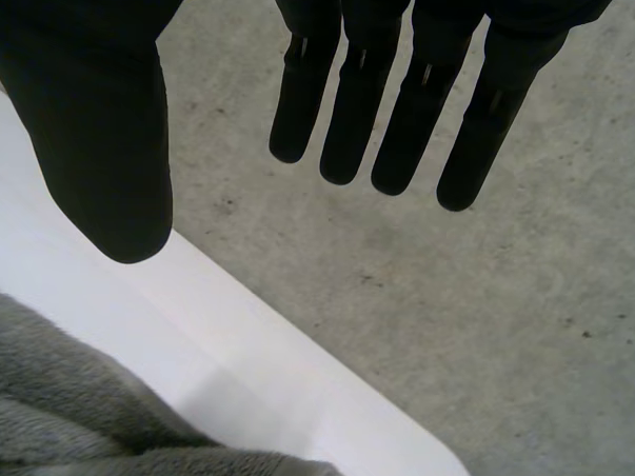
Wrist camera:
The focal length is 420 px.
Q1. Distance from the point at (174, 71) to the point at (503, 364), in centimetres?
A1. 55.0 centimetres

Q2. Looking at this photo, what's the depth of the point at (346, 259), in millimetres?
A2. 514 millimetres

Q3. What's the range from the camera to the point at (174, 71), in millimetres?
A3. 539 millimetres

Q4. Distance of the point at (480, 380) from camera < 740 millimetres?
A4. Yes

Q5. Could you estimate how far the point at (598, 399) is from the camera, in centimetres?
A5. 46.5 centimetres

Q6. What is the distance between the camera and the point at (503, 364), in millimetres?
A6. 485 millimetres

